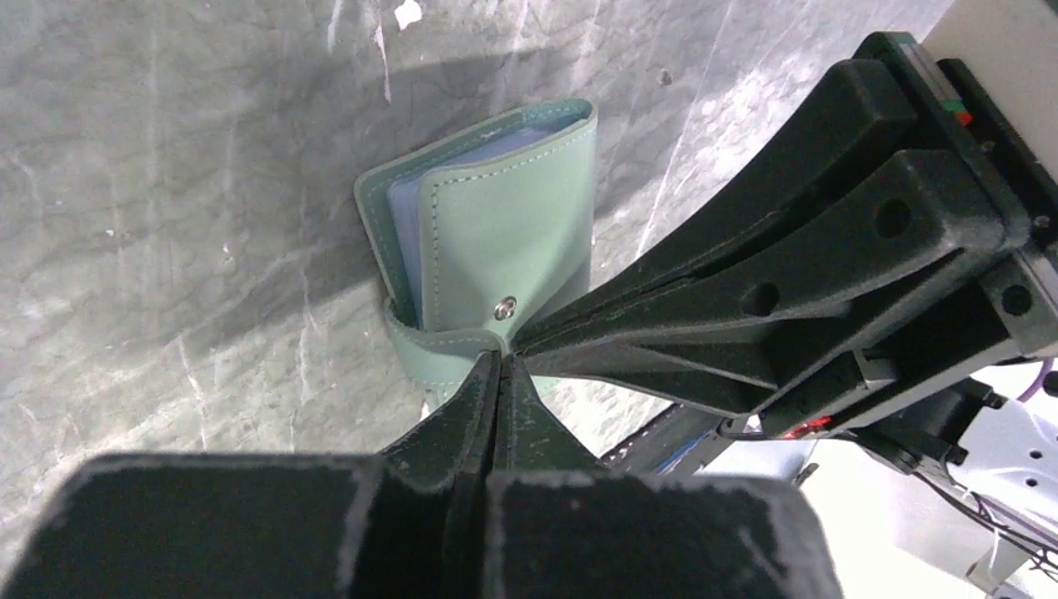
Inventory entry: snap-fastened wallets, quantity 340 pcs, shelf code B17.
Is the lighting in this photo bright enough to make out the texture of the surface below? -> Yes, the scene is brightly lit and the creases in the surface are visible.
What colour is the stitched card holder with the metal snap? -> Pale green
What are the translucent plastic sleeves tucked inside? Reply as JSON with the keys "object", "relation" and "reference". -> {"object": "plastic sleeves", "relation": "inside", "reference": "card holder"}
Would the card holder at (493,212) go between two walls 130 mm apart? Reply YES or NO. -> YES.
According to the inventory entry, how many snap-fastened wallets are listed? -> The entry lists 340 pcs of snap-fastened wallets.
